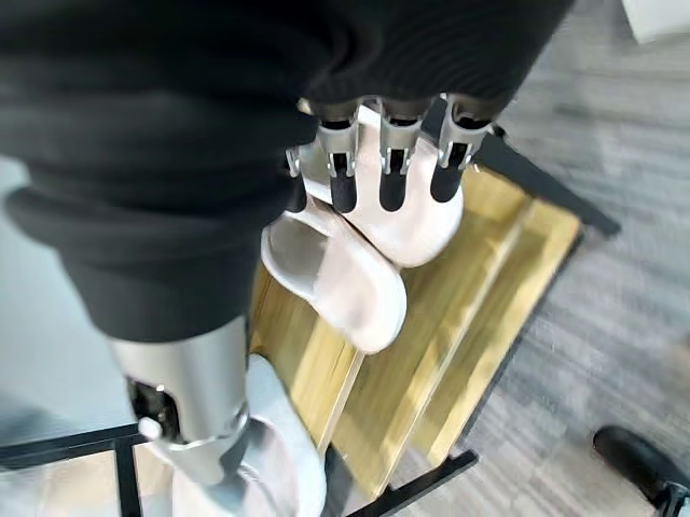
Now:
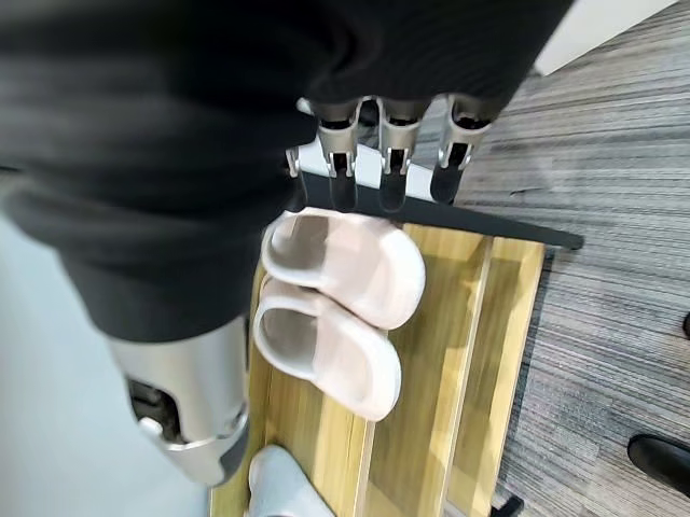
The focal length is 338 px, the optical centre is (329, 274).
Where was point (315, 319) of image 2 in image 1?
[326, 239]
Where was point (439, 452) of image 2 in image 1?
[415, 397]
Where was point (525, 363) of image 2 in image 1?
[520, 337]
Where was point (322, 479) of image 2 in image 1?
[300, 396]
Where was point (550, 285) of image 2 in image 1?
[569, 268]
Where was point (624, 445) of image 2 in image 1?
[593, 431]
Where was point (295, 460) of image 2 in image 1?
[277, 373]
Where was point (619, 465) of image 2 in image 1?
[581, 448]
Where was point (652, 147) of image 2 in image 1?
out of view
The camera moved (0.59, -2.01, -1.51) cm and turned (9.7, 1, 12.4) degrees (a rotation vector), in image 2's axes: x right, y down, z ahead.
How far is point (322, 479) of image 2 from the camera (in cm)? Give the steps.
Match in image 1: (300, 396)
Lens distortion: small
Without the rotation = (300, 396) rotated by (-9.7, -1, -12.4) degrees = (327, 470)
Shift in y = 470 - 479 = -9 px, too small to triangulate
Estimated depth ≈ 38.7 cm
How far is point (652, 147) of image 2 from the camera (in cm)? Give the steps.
Match in image 1: out of view, so can't triangulate
Estimated depth ≈ 48.7 cm
